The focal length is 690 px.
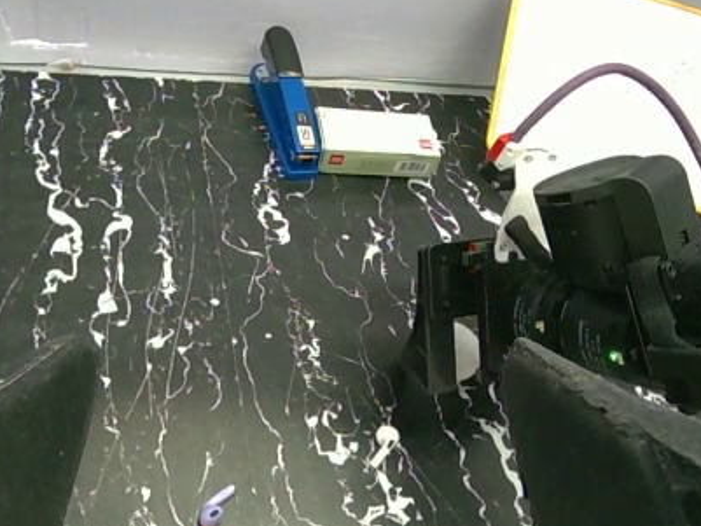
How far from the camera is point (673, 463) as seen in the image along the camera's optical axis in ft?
0.273

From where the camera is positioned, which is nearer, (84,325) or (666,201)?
(666,201)

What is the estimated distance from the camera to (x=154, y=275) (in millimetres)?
519

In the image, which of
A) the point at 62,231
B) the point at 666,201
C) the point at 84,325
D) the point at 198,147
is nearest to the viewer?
the point at 666,201

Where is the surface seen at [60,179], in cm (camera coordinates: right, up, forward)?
(-23.7, 6.9, 54.4)

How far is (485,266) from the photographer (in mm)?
438

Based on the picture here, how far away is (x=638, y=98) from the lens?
2.349 feet

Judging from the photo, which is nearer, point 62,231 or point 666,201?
point 666,201

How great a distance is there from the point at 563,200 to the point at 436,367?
0.523 ft

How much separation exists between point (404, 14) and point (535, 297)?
1.376ft

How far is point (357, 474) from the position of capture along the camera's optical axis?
474 mm

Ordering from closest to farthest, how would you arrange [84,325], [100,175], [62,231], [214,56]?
[84,325] → [62,231] → [100,175] → [214,56]

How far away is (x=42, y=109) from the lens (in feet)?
1.908

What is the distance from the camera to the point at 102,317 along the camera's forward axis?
0.485 metres

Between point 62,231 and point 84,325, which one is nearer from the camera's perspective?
point 84,325

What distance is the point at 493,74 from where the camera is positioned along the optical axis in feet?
2.585

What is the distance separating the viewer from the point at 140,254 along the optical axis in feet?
1.724

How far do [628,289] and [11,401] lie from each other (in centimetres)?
30.2

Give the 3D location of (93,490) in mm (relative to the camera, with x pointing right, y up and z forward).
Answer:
(-160, -141, 415)

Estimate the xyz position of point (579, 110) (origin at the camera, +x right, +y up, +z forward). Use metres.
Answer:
(0.228, 0.152, 0.700)

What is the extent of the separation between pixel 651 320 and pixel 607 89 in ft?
1.460

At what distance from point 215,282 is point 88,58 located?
27.3 cm

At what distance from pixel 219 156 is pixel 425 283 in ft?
0.833
